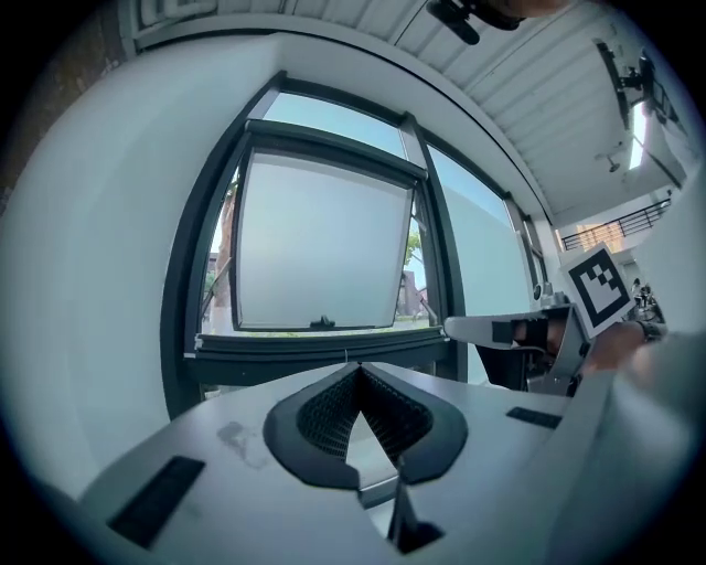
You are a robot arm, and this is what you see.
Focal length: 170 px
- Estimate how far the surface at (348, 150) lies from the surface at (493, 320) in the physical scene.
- 29.4 inches
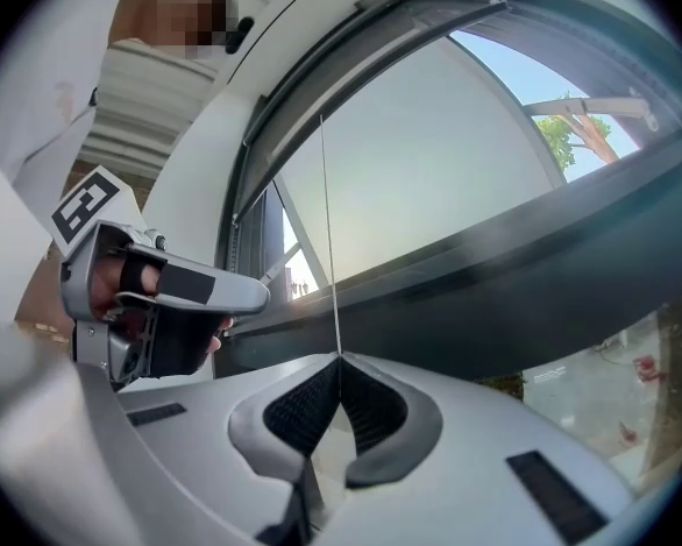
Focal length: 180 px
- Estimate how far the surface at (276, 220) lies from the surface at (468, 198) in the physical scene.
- 25.2 inches
